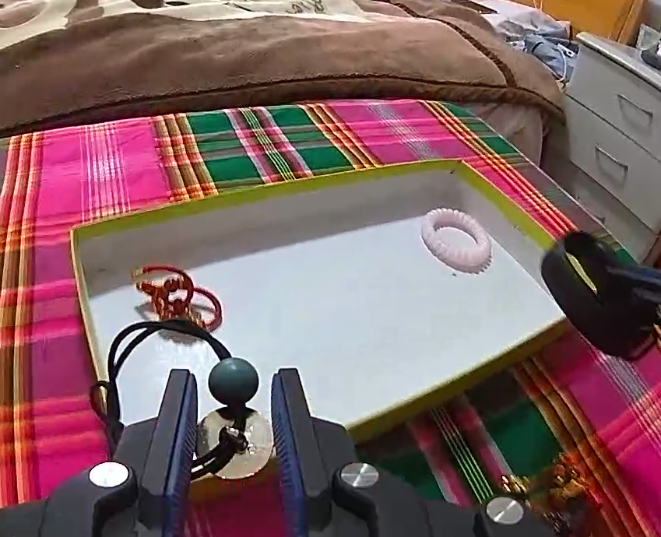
Input: How far from the camera would you say pixel <104, 104> is?
Output: 59.1 centimetres.
Input: What depth would a depth sensor at the camera report for pixel <420, 440>?
Output: 21.3 centimetres.
Input: Estimate the distance between the camera and pixel <523, 241>.
Output: 31.9 centimetres.
Input: Okay, pixel <261, 78> versus pixel <283, 124>: which one's closer to the camera?
Output: Pixel <283, 124>.
